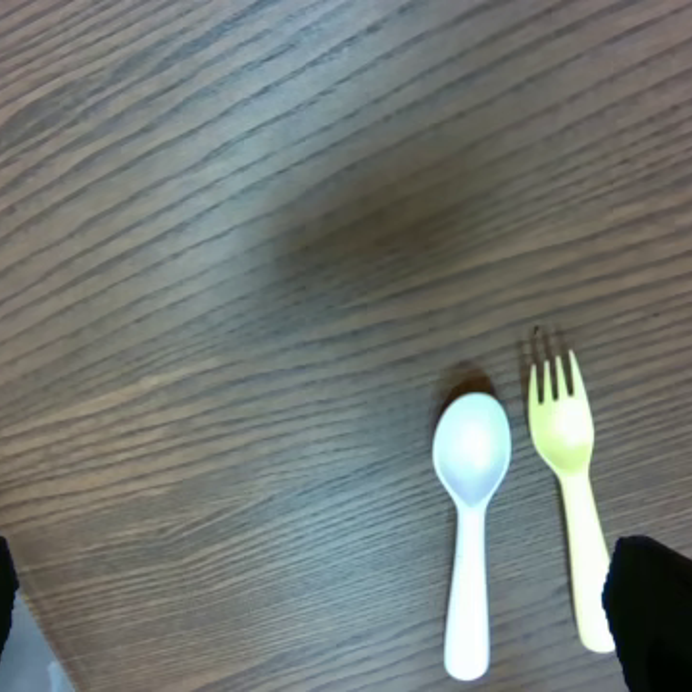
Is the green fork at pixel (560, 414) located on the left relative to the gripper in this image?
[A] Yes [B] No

B

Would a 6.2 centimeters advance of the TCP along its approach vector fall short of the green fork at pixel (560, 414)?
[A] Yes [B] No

A

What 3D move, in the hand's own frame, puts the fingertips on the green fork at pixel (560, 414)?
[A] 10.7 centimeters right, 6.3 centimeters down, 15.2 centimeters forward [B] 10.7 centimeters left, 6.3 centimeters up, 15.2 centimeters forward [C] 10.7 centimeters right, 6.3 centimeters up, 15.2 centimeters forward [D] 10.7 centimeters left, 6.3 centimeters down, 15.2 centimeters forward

A

